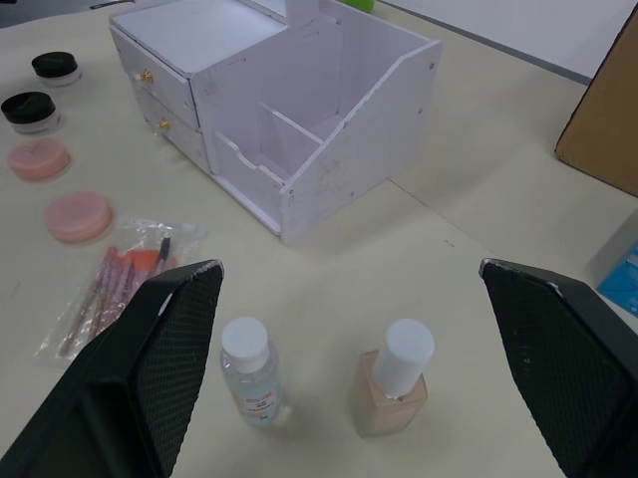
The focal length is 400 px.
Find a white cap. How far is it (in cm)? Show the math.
Location: (406, 353)
Endpoints: (382, 348), (423, 369)
Size in pixels = sqrt((423 - 382)**2 + (369 - 348)**2) = 46 px
True size ~ 2.1 cm
Depth = focal length * true size / size in pixels = 400 * 2.1 / 46 = 18.3 cm
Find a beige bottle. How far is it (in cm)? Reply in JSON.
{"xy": [389, 395], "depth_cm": 20.8}
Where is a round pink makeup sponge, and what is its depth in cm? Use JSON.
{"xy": [78, 216], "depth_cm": 36.0}
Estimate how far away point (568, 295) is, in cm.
7.1
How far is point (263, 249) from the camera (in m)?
0.354
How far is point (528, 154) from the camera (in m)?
0.454
